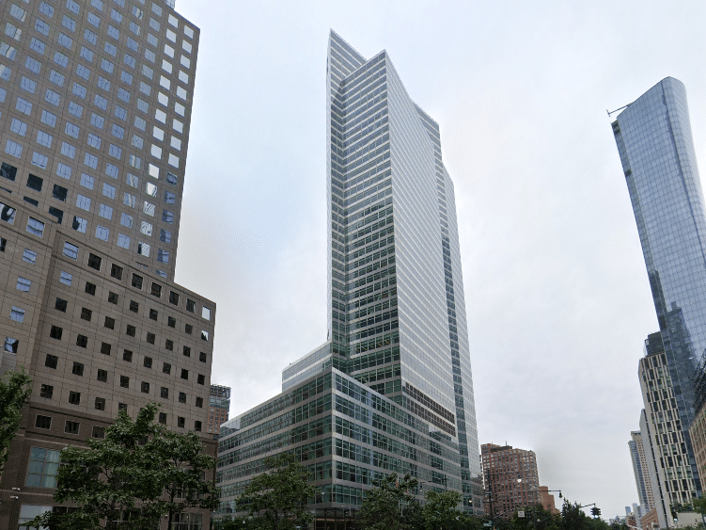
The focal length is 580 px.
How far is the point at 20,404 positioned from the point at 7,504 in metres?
27.2

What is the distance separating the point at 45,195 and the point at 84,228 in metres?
6.32

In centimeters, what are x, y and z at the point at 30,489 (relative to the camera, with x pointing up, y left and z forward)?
(-2326, 3338, 5974)

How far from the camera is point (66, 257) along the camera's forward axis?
7134 centimetres

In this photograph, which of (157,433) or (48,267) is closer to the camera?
(157,433)

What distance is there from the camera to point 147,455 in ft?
146

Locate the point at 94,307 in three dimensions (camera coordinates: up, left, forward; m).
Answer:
(-5.32, 32.49, 72.52)

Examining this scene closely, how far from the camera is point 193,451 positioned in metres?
50.7

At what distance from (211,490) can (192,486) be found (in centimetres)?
272

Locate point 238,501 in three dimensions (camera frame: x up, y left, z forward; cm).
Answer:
(-2720, 1323, 6651)

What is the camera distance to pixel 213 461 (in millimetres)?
51945

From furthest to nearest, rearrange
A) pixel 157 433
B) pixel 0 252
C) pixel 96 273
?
pixel 96 273, pixel 0 252, pixel 157 433

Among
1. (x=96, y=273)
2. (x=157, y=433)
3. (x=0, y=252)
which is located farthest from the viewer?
(x=96, y=273)

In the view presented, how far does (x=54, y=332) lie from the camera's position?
6715 centimetres

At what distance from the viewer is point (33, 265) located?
214 ft

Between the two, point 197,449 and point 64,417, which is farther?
point 64,417

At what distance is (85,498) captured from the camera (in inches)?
1565

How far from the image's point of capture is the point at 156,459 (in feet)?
148

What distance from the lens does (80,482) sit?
1634 inches

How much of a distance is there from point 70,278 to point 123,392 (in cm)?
1554

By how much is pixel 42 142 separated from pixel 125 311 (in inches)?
1031

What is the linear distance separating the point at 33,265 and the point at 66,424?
18344mm
